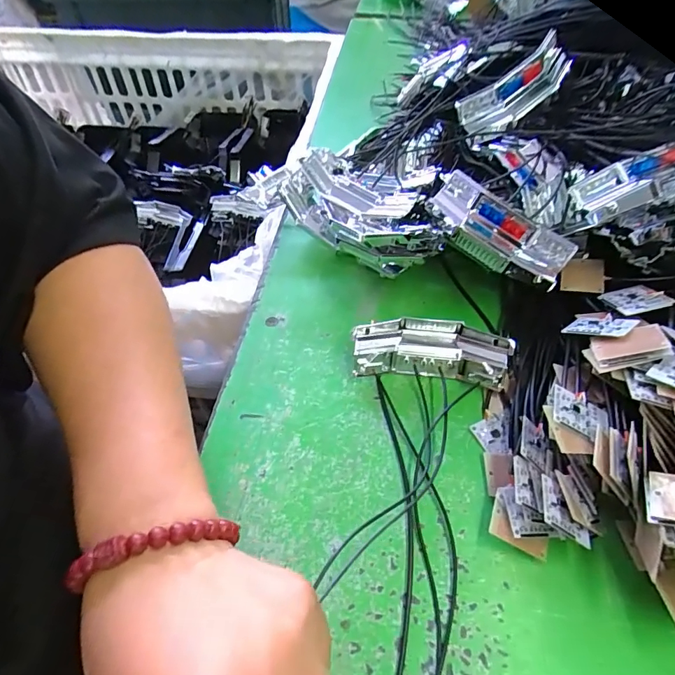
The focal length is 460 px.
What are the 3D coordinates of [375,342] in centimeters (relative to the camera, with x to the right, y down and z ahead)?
(2.5, 0.3, 30.0)

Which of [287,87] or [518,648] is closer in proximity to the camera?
[518,648]

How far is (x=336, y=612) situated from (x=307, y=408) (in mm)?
115

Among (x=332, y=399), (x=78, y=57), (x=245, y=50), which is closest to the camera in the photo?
(x=332, y=399)

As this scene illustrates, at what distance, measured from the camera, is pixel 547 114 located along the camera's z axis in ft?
1.114

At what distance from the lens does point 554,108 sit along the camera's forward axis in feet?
1.111

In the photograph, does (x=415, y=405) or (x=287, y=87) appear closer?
(x=415, y=405)

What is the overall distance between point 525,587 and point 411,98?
403 mm

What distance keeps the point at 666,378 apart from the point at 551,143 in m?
0.181

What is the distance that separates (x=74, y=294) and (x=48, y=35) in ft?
3.216

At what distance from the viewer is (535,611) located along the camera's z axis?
22.2 centimetres

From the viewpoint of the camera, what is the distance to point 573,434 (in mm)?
227

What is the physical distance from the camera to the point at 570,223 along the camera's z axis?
29.7 cm

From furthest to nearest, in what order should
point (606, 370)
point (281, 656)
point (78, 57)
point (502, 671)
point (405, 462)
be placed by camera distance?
point (78, 57)
point (405, 462)
point (606, 370)
point (502, 671)
point (281, 656)

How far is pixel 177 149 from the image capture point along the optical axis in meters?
0.897

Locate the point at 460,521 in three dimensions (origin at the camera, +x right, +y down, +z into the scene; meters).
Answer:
(0.066, 0.099, 0.247)

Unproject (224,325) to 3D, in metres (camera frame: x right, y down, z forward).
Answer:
(-0.100, -0.010, 0.405)

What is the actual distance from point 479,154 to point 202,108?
741mm

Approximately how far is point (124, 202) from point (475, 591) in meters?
0.288

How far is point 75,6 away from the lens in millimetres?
983

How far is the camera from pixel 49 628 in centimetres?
23.2

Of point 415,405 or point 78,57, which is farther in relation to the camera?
point 78,57

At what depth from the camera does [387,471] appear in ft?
0.874
